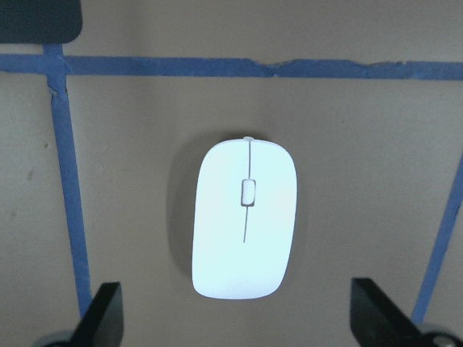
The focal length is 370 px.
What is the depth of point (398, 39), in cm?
19.6
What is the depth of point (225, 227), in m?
0.213
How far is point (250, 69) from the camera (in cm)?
19.9
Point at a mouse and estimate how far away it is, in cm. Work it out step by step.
Location: (246, 193)
Endpoints: (195, 215), (294, 221)
Size in the image = √((294 - 195)² + (221 - 215)²) = 99 px
True size ≈ 5.7 cm
Distance from the camera = focal length × true size / size in the image = 370 × 5.7 / 99 = 21.3 cm
